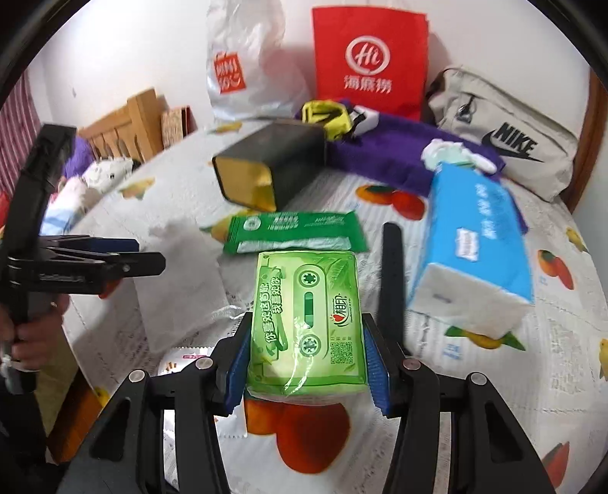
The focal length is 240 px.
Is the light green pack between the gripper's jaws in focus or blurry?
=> It is in focus, with its printed design clearly visible.
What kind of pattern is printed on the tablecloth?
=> fruit and printed text
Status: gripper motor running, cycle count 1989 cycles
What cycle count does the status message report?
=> 1989 cycles
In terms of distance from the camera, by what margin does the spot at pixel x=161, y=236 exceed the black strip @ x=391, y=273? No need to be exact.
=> About 5 cm.
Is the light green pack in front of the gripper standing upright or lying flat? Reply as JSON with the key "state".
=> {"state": "lying flat"}
